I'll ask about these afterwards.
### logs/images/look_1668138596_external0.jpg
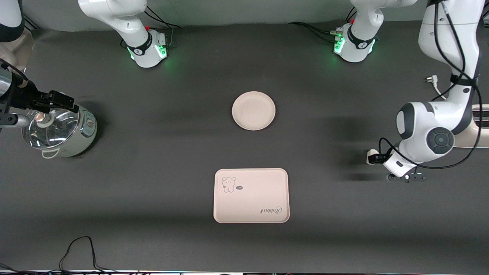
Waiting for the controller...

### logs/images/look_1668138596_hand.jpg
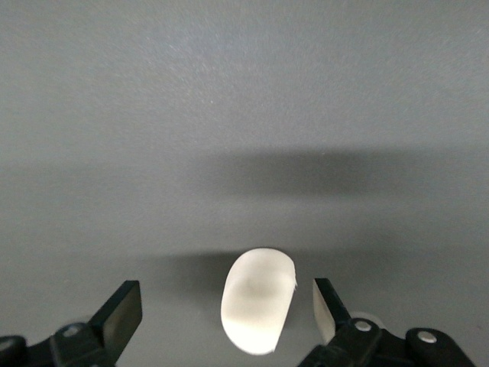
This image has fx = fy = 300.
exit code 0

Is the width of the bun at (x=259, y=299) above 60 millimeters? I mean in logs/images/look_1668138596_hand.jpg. Nope.
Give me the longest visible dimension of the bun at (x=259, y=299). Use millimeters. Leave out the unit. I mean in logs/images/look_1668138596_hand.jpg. 66
